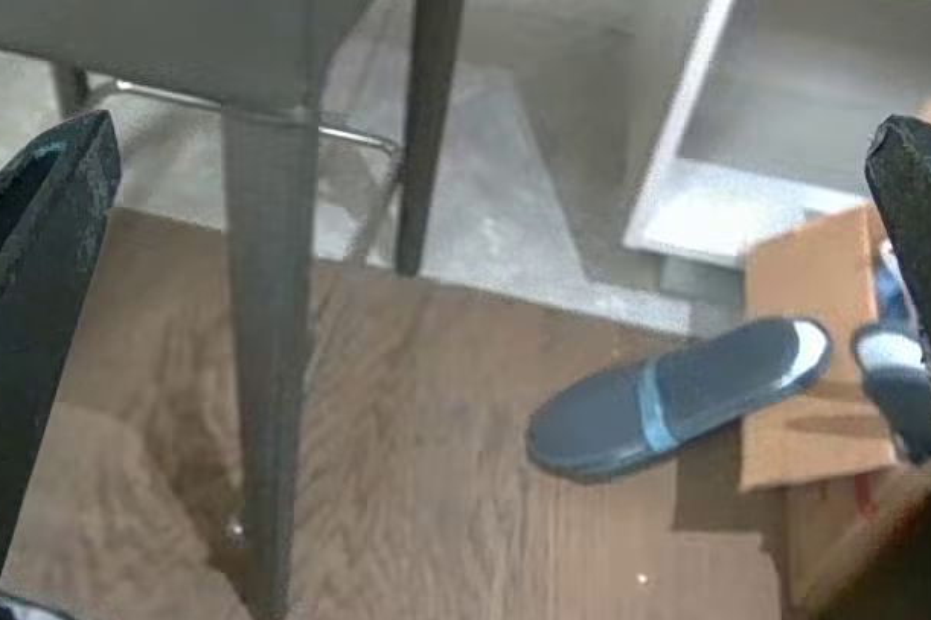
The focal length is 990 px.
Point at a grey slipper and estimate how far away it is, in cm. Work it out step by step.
Pixel: (663, 401)
Edge pixels: (529, 453), (827, 338)
Span in the image = sqrt((827 - 529)^2 + (453 - 338)^2) = 319 px
Physical span: about 29.3 cm
Depth = focal length * physical span / span in the image = 990 * 29.3 / 319 = 90.9 cm
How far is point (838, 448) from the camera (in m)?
0.755
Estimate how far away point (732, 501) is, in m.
0.939
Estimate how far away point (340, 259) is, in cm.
111.5
